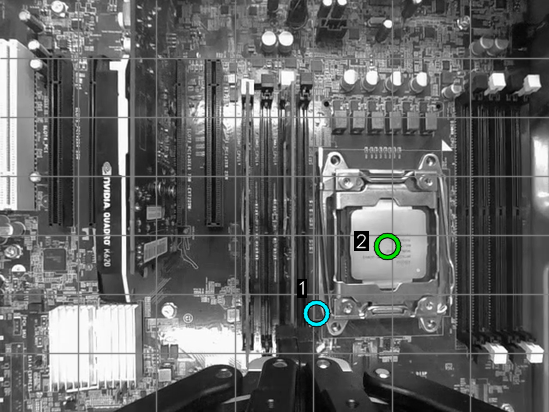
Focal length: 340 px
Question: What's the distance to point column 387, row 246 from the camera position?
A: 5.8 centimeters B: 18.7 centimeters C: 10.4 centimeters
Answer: B: 18.7 centimeters

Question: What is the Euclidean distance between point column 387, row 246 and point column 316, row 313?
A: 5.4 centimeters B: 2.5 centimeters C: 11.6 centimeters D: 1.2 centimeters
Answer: A: 5.4 centimeters

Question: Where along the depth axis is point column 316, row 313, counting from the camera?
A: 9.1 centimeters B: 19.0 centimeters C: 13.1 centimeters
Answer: B: 19.0 centimeters

